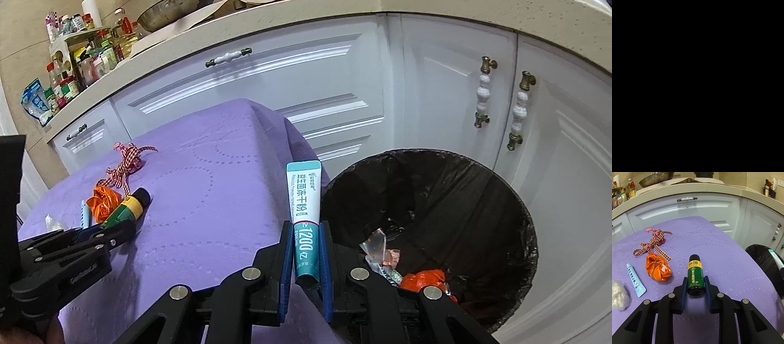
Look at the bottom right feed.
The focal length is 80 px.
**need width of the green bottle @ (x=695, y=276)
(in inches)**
~0.9 inches.

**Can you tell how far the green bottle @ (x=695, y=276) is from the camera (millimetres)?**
~111 millimetres.

